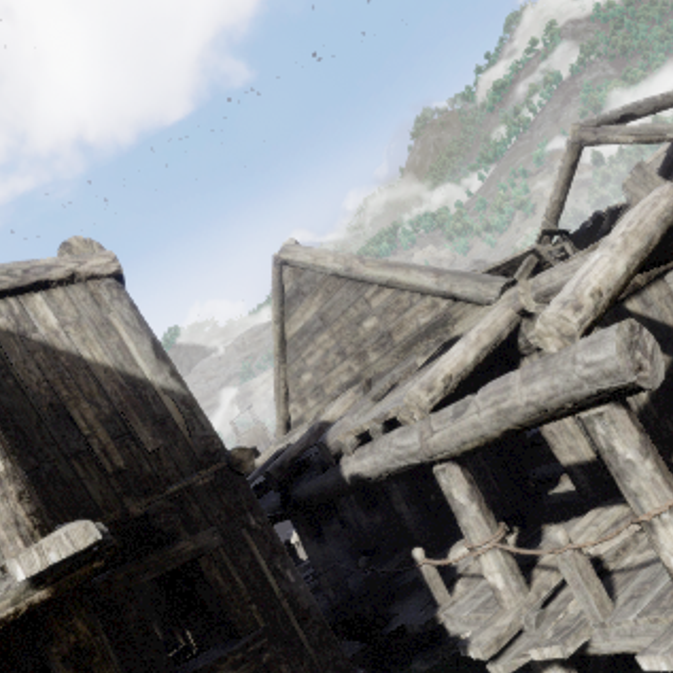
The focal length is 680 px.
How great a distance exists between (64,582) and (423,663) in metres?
5.71

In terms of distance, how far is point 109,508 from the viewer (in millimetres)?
6481

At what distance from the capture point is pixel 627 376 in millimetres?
5517

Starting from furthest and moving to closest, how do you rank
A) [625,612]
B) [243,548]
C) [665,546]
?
1. [243,548]
2. [625,612]
3. [665,546]

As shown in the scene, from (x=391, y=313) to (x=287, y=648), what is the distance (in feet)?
19.6

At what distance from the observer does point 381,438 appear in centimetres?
892

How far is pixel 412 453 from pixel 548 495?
3214 mm

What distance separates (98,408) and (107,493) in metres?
0.89

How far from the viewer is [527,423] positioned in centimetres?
653

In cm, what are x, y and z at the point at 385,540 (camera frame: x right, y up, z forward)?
(96, -417, 1335)

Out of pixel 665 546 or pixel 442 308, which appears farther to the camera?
pixel 442 308

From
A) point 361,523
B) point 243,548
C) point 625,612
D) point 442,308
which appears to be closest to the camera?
point 625,612

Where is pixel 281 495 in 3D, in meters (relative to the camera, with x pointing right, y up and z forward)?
(-0.97, -2.78, 11.34)

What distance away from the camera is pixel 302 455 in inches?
452

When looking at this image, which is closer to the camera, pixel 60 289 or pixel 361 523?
pixel 60 289

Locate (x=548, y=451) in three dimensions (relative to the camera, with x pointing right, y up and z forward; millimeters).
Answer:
(6149, -3482, 20040)

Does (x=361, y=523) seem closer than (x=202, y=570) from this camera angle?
No

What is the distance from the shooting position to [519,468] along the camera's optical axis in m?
10.3

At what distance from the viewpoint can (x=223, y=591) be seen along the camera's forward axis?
6697 mm

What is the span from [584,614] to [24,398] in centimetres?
592

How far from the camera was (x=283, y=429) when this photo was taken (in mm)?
16218

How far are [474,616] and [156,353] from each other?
485 cm

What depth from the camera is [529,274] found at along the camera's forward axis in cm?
1172
